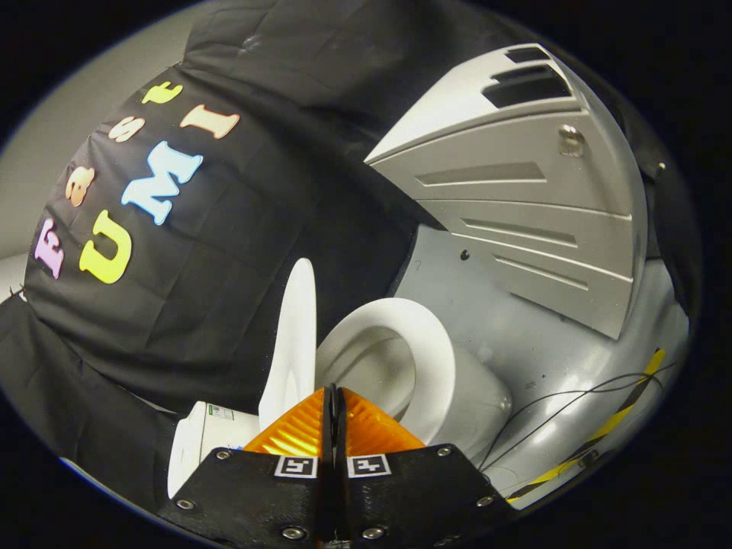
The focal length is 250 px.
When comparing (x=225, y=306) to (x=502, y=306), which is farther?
(x=225, y=306)

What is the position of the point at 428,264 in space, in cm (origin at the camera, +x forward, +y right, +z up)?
(113.5, 28.9, 5.2)

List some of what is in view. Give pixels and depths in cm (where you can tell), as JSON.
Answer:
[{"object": "grey floor", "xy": [522, 343], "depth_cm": 61.0}, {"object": "seat ring", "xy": [418, 347]}, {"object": "white toilet lid", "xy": [290, 343]}, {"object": "grey slotted panel", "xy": [522, 190], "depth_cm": 22.7}, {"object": "black cloth wall", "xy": [201, 290], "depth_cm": 87.0}]

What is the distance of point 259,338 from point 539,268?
3.460 ft

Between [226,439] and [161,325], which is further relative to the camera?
[161,325]

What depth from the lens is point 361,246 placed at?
47.28 inches

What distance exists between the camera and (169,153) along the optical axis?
73.1 centimetres

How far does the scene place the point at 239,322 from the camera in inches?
37.53

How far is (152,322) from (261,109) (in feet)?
4.031

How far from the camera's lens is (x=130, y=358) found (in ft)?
2.232

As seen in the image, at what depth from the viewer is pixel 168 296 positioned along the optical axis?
0.797 m

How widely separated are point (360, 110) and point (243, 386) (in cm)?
147.9

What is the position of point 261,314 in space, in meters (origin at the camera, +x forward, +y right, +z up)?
(0.997, -0.446, -0.197)

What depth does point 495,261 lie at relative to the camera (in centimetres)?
50.2

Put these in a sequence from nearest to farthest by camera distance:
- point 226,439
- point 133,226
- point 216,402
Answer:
point 226,439
point 133,226
point 216,402

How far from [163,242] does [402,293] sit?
111.0 cm

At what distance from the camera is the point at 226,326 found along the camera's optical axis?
3.033 feet

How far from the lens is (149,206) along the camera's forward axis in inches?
28.56
